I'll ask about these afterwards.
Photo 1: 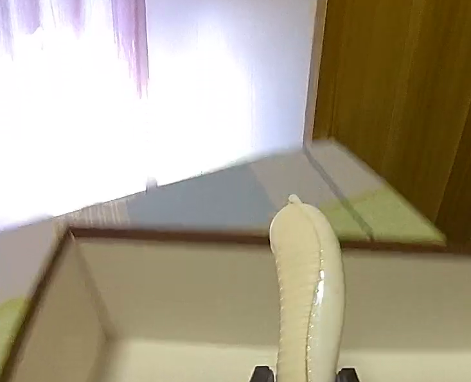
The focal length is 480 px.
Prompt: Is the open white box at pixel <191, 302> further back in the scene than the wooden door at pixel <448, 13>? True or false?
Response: false

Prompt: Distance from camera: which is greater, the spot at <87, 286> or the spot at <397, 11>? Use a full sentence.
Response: When the spot at <87, 286> and the spot at <397, 11> are compared by camera distance, the farther is the spot at <397, 11>.

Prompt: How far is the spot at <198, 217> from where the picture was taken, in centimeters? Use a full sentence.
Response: The spot at <198, 217> has a depth from the camera of 48.3 cm.

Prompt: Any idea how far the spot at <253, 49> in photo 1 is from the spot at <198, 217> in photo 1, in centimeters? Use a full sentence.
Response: Between the spot at <253, 49> in photo 1 and the spot at <198, 217> in photo 1, the distance is 32.0 cm.

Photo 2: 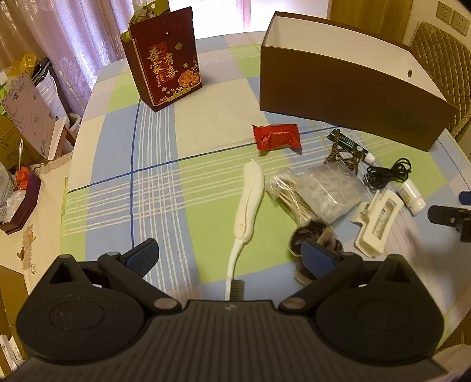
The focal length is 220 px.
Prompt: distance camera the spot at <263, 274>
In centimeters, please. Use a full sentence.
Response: From the lens, the spot at <263, 274> is about 21.2 cm away.

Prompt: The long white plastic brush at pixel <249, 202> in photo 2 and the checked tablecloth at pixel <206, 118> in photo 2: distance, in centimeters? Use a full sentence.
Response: The distance separating the long white plastic brush at pixel <249, 202> in photo 2 and the checked tablecloth at pixel <206, 118> in photo 2 is roughly 17.4 cm.

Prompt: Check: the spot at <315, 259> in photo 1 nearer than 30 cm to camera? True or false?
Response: true

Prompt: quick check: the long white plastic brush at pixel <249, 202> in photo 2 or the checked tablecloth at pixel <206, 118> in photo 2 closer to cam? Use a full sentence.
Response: In the comparison between the long white plastic brush at pixel <249, 202> in photo 2 and the checked tablecloth at pixel <206, 118> in photo 2, the closer to the camera is the long white plastic brush.

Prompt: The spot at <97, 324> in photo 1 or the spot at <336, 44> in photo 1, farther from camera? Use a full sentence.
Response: Of the spot at <97, 324> in photo 1 and the spot at <336, 44> in photo 1, the one farther from the camera is the spot at <336, 44> in photo 1.

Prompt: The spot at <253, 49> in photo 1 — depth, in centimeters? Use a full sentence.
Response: From where the picture was taken, the spot at <253, 49> in photo 1 is about 68.9 cm away.

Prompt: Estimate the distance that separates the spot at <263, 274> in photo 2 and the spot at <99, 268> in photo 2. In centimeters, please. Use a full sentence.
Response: The distance of the spot at <263, 274> in photo 2 from the spot at <99, 268> in photo 2 is about 17.0 cm.

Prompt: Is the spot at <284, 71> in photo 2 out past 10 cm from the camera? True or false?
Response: true

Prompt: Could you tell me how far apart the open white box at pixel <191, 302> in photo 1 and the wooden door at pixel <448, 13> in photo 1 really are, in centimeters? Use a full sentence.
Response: The open white box at pixel <191, 302> in photo 1 and the wooden door at pixel <448, 13> in photo 1 sit about 50.6 cm from each other.

